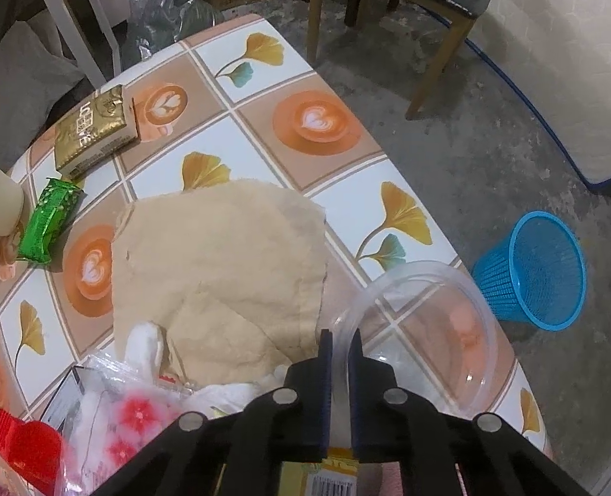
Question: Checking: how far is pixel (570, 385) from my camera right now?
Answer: I'd estimate 58.1 cm.

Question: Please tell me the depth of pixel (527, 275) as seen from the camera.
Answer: About 63.8 cm.

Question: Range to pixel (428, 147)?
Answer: Maybe 76.9 cm.

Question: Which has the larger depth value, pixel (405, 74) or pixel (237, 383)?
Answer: That would be pixel (405, 74).

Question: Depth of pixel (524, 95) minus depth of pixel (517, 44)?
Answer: 11.6 cm farther.

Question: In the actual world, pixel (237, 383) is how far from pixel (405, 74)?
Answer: Just about 102.1 cm.

